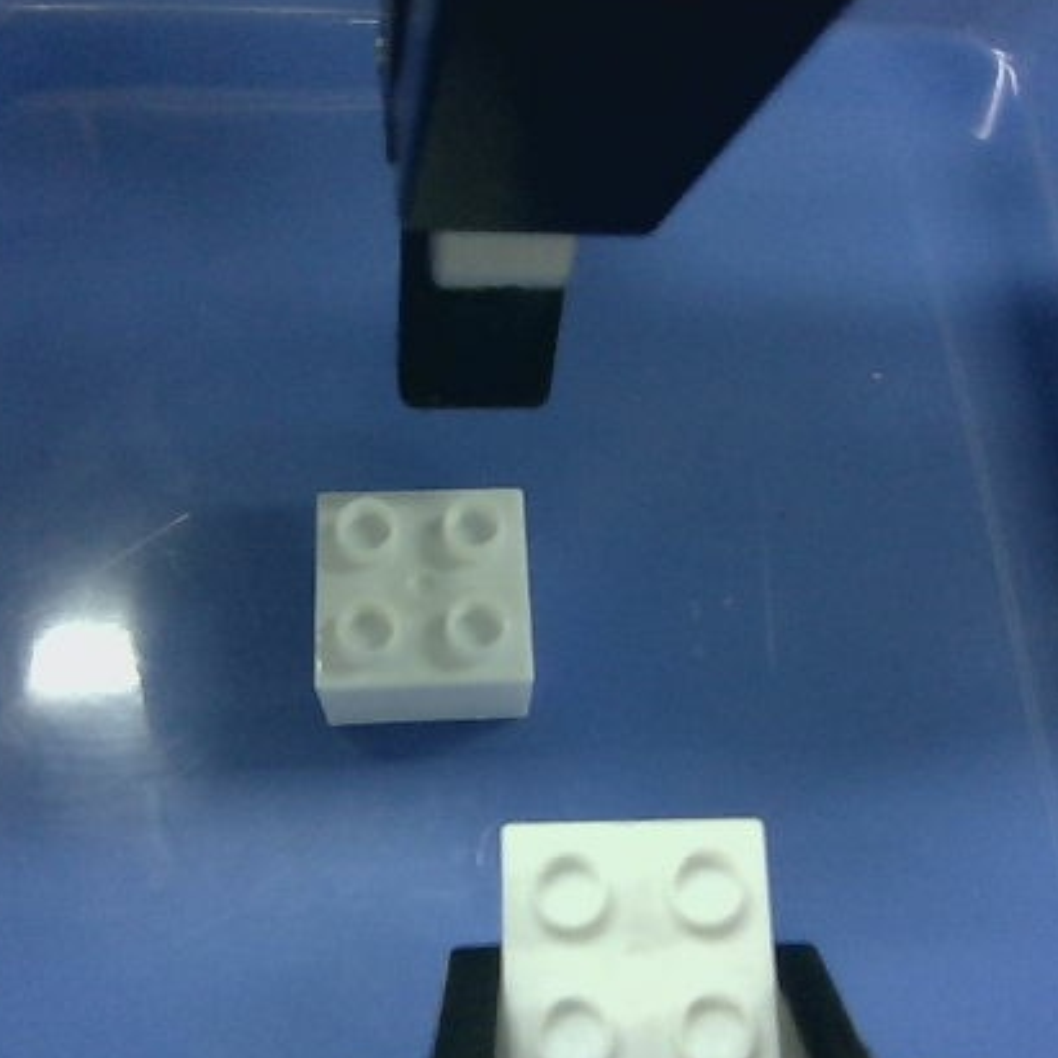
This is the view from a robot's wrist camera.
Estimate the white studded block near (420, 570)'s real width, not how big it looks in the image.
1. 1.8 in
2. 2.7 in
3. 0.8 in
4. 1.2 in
4.
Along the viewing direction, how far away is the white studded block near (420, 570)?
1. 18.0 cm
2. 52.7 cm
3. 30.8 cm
1.
